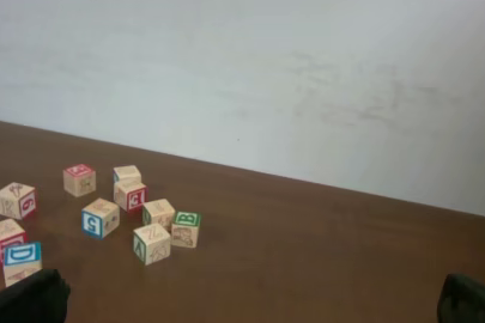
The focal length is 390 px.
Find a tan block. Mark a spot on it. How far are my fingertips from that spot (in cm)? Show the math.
Where the fingertips would meet: at (249, 290), depth ≈ 9.5 cm
Tan block: at (79, 175), depth ≈ 51.4 cm
Forward = object depth − fingertip depth = 51.4 − 9.5 = 41.9 cm
Right of the fingertips ≈ -22.6 cm
Down from the fingertips ≈ 0.1 cm
Total distance = √(forward² + right² + down²) = √(41.9² + (-22.6)² + 0.1²) = 47.6 cm
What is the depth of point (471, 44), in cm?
54.5
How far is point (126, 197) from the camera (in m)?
0.499
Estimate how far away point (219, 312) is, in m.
0.379
